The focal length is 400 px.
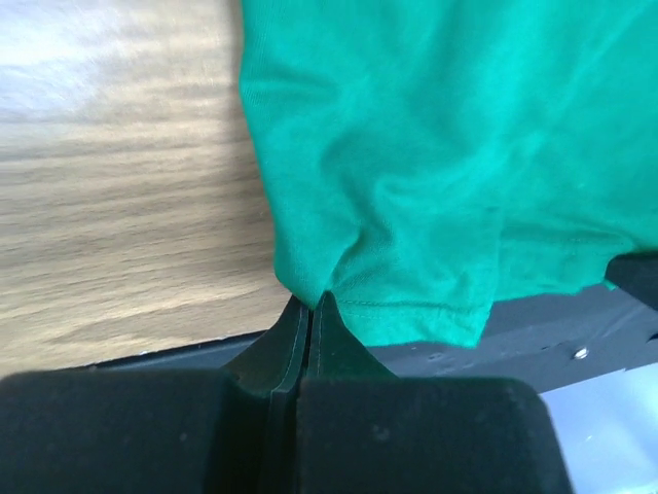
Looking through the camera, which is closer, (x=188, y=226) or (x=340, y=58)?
(x=340, y=58)

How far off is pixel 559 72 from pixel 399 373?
0.172 m

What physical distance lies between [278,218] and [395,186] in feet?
0.145

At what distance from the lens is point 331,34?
119mm

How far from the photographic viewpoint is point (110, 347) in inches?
6.59

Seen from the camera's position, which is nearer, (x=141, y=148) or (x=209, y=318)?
(x=141, y=148)

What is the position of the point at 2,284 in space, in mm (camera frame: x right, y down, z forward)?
(-114, 11, 138)

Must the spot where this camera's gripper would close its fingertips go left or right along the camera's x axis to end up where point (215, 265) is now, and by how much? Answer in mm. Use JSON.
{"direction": "left", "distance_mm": 39}

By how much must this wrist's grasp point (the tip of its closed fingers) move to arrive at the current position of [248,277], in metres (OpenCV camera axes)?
(-0.028, -0.008, 0.017)

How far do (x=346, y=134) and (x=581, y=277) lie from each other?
0.462 ft

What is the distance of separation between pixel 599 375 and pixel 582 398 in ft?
0.109

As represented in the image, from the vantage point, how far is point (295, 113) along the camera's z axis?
0.421ft

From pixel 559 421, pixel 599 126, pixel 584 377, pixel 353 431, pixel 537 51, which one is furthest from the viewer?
pixel 559 421

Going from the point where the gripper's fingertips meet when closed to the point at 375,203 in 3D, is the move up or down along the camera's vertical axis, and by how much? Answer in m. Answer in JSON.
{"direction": "up", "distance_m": 0.036}

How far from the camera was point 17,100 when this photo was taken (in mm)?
108

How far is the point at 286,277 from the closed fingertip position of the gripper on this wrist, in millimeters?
14

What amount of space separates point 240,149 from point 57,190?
2.29 inches

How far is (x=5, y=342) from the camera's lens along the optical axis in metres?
0.151

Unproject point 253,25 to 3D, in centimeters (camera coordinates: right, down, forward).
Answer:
(-2.2, -6.3, 11.2)

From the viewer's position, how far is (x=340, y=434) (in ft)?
0.101

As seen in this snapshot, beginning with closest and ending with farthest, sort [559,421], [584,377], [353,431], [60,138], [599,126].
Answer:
[353,431]
[60,138]
[599,126]
[584,377]
[559,421]

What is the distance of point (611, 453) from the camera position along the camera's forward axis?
44.2 cm

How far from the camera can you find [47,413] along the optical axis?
3.2 centimetres

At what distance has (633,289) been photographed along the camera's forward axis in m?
0.186

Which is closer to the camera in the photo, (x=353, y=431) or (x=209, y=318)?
(x=353, y=431)

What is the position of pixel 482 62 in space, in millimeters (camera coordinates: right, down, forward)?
(50, -63, 133)

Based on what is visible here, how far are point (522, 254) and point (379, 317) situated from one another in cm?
7.6
